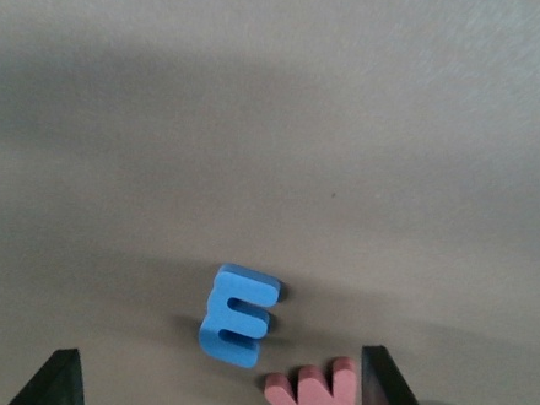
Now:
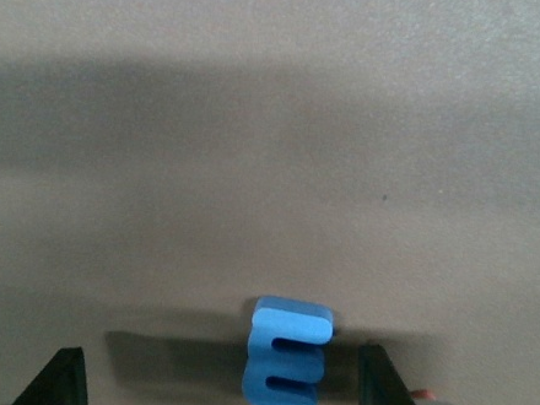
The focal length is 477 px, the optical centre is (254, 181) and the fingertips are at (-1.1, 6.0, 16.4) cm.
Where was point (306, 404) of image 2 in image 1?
[249, 356]
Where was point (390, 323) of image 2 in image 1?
[327, 296]
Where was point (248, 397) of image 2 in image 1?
[203, 344]
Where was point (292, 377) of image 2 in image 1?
[241, 332]
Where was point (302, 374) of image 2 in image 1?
[249, 330]
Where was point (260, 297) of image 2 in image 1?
[223, 263]
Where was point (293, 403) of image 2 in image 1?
[239, 354]
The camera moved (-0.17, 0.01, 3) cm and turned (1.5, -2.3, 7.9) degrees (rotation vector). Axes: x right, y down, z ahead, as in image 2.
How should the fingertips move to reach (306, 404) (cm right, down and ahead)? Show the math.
Match in image 1: (249, 356)
Lens distortion: small
With the camera's turn undone = (249, 356) rotated by (-1.5, 2.3, -7.9) degrees = (293, 368)
Shift in y = 368 - 404 = -36 px
Pixels from centre = 368 - 181 = 187 px
Depth = (focal length * move down - pixels from centre * move ahead) / shift = (477 * 0.01 - 187 * 3) / (-36) = (4.77 - 561) / (-36) = -556.23 / (-36) = 15.5 cm
Right of the camera = (x - centre x) * depth / focal length = (306 - 254) * 15.5 / 477 = 1.7 cm
Down from the camera = (y - centre y) * depth / focal length = (404 - 181) * 15.5 / 477 = 7.2 cm
From the fingertips = (right, down, depth) - fingertips = (1.7, 7.2, 15.5) - (-1.1, 6.0, 16.4) = (2.8, 1.2, -0.9) cm
Between the fingers? maybe
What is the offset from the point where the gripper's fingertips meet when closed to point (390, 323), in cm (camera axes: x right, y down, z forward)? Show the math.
Match in image 1: (327, 296)
Lens distortion: small
With the camera's turn undone = (327, 296) rotated by (-1.5, 2.3, -7.9) degrees = (363, 298)
Shift in x = 363 - 390 = -27 px
Pixels from centre = 363 - 254 = 109 px
Depth = (focal length * move right - pixels from centre * move ahead) / shift = (477 * (-0.17) - 109 * 3) / (-27) = (-81.09 - 327) / (-27) = -408.09 / (-27) = 15.1 cm
Right of the camera = (x - centre x) * depth / focal length = (390 - 254) * 15.1 / 477 = 4.3 cm
Down from the camera = (y - centre y) * depth / focal length = (323 - 181) * 15.1 / 477 = 4.5 cm
From the fingertips = (right, down, depth) - fingertips = (4.3, 4.5, 15.1) - (-1.1, 6.0, 16.4) = (5.4, -1.5, -1.3) cm
Between the fingers? no
